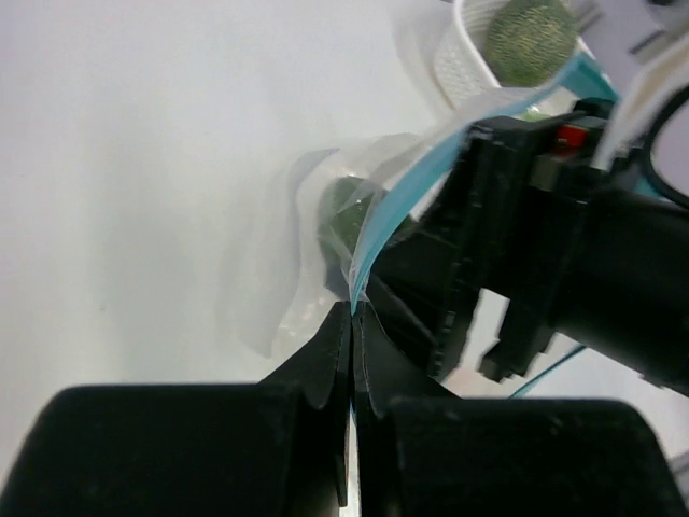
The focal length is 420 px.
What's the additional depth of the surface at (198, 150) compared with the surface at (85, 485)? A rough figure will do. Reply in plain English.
It's 367 millimetres deeper.
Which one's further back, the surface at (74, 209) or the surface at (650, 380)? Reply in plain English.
The surface at (74, 209) is more distant.
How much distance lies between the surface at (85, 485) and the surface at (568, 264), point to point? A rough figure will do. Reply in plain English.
It comes to 131 millimetres.
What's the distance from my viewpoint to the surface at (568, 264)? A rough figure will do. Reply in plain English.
Its depth is about 127 millimetres.
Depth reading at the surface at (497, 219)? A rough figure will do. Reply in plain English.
About 120 millimetres.
